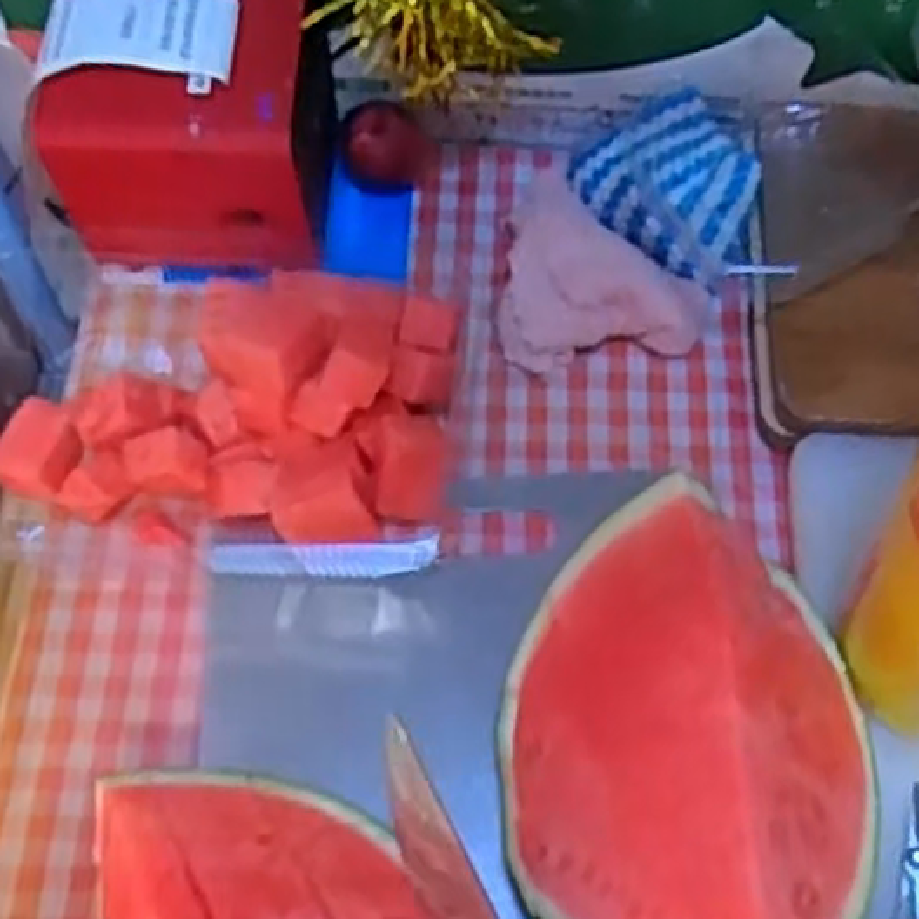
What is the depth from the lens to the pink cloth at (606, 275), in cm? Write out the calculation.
Edges: (496, 311), (712, 311)
Actual size across the view ≈ 12.1 cm
Size in the image = 712 − 496 = 216 px
Focal length ≈ 1250 px
Distance from the camera = focal length × actual size ÷ size in the image = 1250 × 12.1 ÷ 216 = 70.0 cm
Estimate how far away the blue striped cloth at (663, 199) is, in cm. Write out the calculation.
Edges: (628, 112), (748, 268)
Actual size across the view ≈ 11.2 cm
Size in the image = √((748 − 628)² + (268 − 112)²) = 197 px
Distance from the camera = focal length × actual size ÷ size in the image = 1250 × 11.2 ÷ 197 = 71.1 cm
